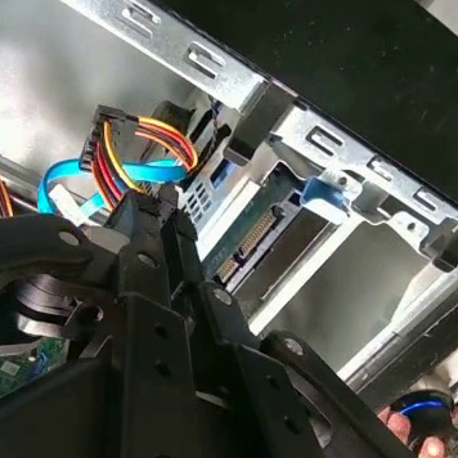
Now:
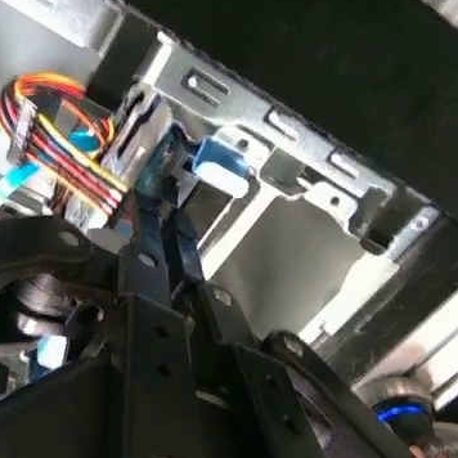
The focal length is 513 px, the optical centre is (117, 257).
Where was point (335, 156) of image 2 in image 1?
[420, 193]
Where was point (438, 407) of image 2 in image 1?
[455, 401]
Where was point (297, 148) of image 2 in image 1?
[392, 187]
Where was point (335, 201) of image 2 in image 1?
[411, 226]
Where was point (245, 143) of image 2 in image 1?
[344, 180]
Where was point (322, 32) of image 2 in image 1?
[424, 101]
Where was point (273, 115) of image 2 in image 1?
[375, 161]
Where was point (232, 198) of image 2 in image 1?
[326, 224]
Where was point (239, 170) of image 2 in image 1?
[336, 202]
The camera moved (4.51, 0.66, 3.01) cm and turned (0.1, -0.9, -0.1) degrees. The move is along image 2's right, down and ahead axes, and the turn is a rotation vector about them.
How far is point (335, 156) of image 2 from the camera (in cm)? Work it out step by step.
Match in image 1: (420, 193)
Lens distortion: small
Without the rotation = (420, 193) rotated by (-0.1, 0.9, 0.1) degrees = (431, 194)
Shift in x = 431 - 335 = 96 px
Pixels from centre = 431 - 117 = 314 px
Depth = (focal length * move right - pixels from centre * move ahead) / shift = (513 * 4.51 - 314 * 3.01) / 96 = (2313.63 - 945.14) / 96 = 1368.49 / 96 = 14.3 cm
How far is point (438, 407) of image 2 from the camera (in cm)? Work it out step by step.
Match in image 1: (455, 401)
Lens distortion: too large to triangulate
Depth by eye: about 44.3 cm
